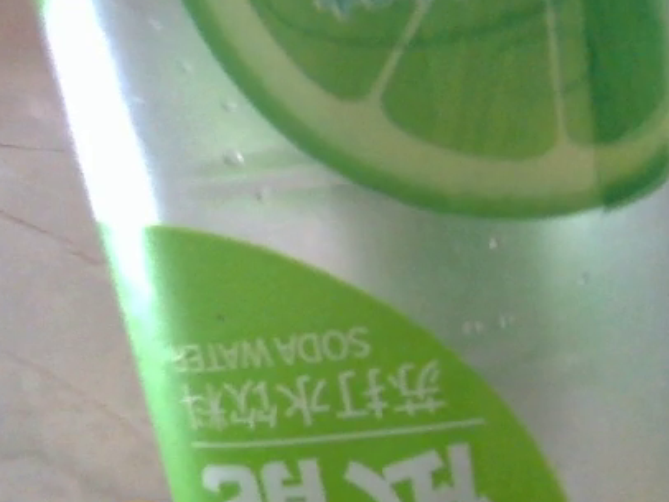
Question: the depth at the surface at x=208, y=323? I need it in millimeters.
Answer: 62 mm

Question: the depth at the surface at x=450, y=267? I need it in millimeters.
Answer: 59 mm

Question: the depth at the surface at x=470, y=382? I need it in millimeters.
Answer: 60 mm

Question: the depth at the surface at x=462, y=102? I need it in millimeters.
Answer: 58 mm

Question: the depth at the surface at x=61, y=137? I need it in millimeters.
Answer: 114 mm

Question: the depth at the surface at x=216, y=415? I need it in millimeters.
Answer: 61 mm

